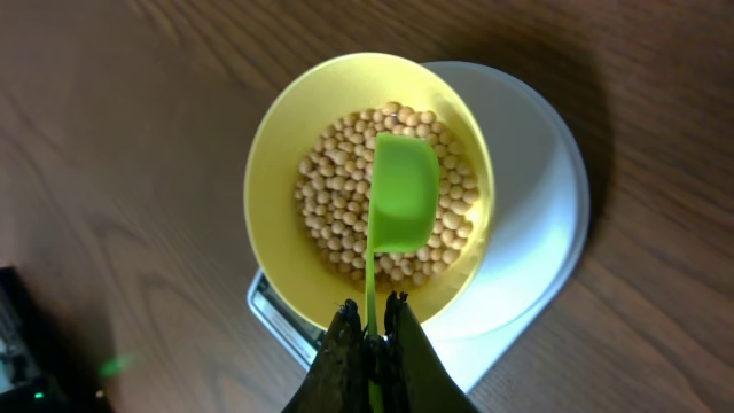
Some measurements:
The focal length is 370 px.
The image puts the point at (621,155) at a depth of 18 centimetres.
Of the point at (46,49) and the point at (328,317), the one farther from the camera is the point at (46,49).
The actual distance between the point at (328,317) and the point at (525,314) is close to 10 centimetres.
